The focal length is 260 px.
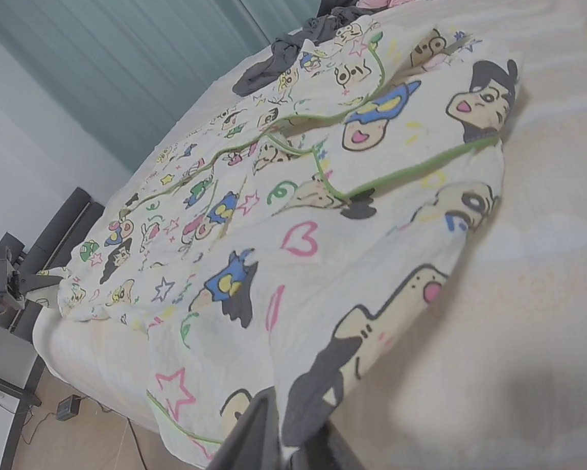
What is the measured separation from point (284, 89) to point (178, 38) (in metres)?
1.59

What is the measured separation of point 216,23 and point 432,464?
1861mm

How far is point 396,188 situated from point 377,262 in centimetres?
5.6

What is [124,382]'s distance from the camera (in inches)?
6.36

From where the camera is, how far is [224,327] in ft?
0.37

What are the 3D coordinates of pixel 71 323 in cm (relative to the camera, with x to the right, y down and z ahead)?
(-29.6, 11.6, 27.1)

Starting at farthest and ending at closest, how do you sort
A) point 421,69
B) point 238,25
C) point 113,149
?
point 113,149 > point 238,25 > point 421,69

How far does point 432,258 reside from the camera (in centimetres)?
7.6

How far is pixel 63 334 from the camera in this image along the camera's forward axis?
0.890ft

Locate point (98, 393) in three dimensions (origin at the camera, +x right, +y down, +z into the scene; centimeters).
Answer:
(-22.4, 18.2, 22.6)

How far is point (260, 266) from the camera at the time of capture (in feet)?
0.38

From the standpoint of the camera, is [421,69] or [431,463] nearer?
[431,463]

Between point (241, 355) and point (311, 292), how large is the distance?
0.04 metres

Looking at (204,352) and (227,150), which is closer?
(204,352)

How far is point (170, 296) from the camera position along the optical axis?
166 mm

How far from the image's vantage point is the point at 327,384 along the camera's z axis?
0.06 meters

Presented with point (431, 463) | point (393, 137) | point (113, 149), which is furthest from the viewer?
point (113, 149)

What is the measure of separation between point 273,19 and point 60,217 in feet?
6.47

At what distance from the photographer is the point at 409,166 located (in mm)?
120

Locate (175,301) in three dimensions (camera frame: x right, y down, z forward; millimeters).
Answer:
(-73, 41, 152)

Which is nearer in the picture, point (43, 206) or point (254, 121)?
point (254, 121)

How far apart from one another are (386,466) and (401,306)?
0.06 m

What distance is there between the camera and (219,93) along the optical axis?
2.647 ft
